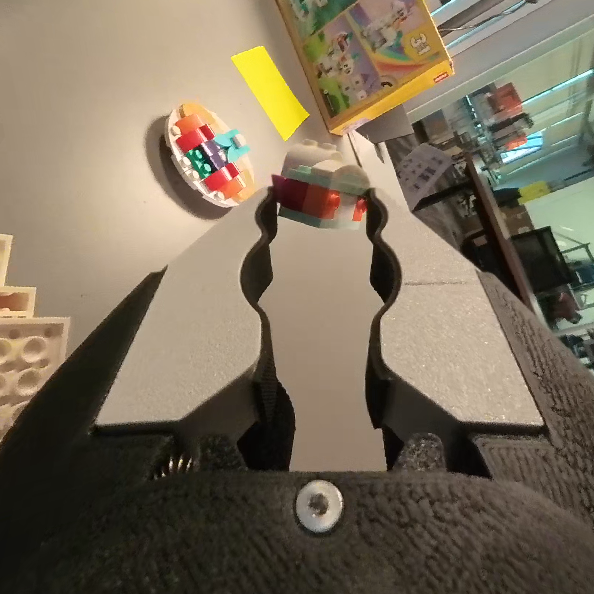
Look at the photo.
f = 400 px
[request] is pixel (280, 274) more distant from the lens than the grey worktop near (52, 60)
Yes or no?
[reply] yes
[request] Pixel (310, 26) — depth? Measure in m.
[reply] Relative to the camera, pixel (310, 26) sits at a depth of 0.400m.
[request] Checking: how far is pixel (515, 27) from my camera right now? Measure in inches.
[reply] In camera coordinates, pixel (515, 27) has a depth of 163.8in.
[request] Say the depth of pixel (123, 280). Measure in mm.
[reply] The range from the camera to pixel (123, 280) is 167mm.
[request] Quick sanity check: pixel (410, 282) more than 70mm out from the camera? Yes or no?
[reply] yes
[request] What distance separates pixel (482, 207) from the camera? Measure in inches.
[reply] The range from the camera to pixel (482, 207) is 94.7in.
